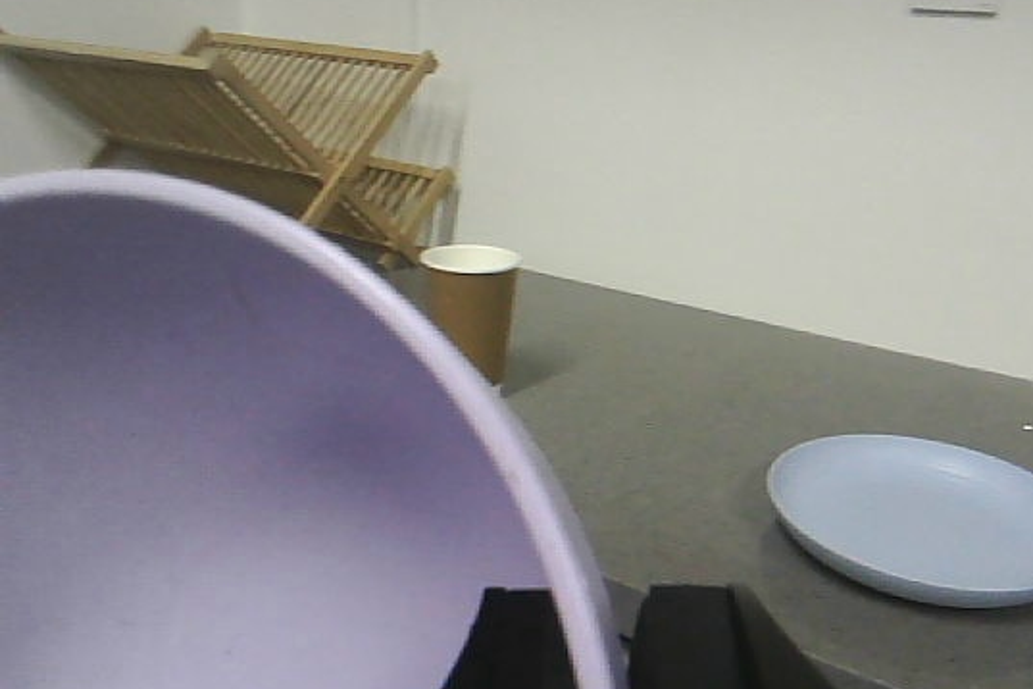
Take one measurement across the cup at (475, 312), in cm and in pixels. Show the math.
Physical size ≈ 7.3 cm
Opposite edges: (429, 306), (511, 317)
Apparent size = √((511 - 429)² + (317 - 306)²) = 83 px
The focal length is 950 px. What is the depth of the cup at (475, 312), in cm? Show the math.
Depth = focal length × physical size / apparent size = 950 × 7.3 / 83 = 83.6 cm
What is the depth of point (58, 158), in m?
1.286
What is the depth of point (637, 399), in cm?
91.8
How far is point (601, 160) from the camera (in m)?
1.269
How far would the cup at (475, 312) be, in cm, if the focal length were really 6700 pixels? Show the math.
Depth = focal length × physical size / apparent size = 6700 × 7.3 / 83 = 589.3 cm
